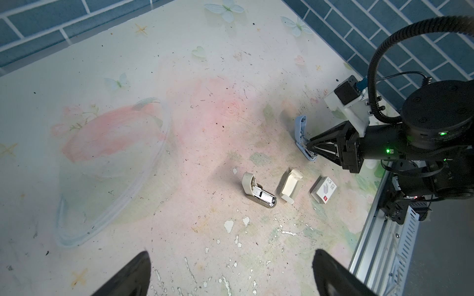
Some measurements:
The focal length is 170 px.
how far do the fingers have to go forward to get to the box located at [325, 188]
Something like 9.5 inches.

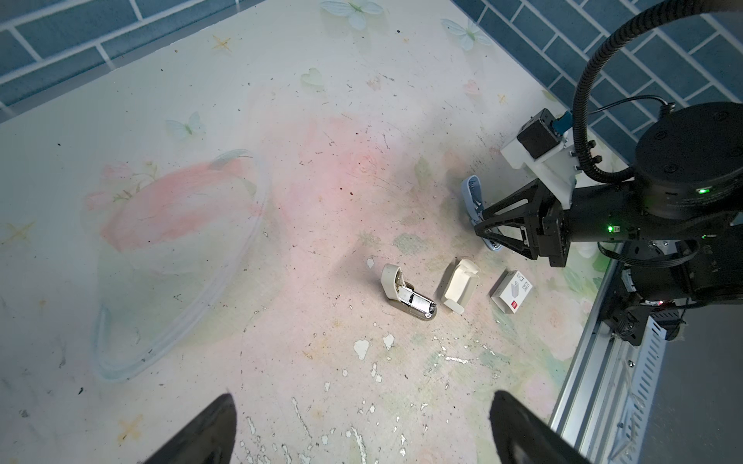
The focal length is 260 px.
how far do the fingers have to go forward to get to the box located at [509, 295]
Something like 9.2 inches.

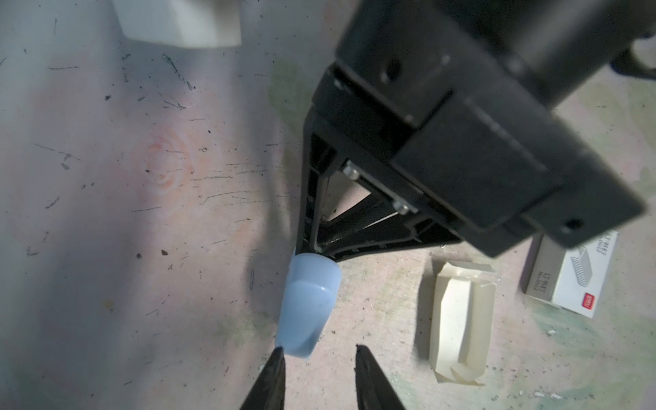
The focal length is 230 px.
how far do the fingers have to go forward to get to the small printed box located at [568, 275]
Something like 2.0 inches.

